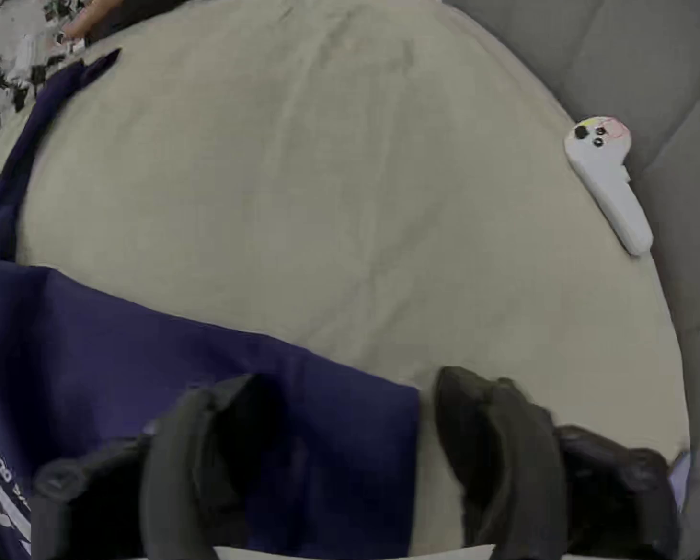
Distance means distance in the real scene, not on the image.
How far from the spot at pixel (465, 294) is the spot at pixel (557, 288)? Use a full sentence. The spot at pixel (557, 288) and the spot at pixel (465, 294) sit about 6.2 cm from each other.
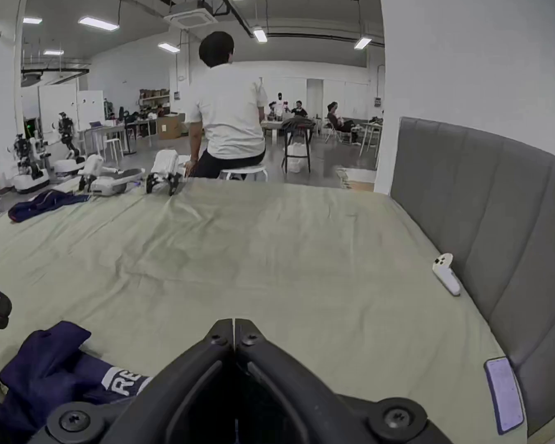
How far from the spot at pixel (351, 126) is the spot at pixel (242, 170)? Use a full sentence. The spot at pixel (242, 170) and the spot at pixel (351, 126) sit about 636.8 cm from each other.
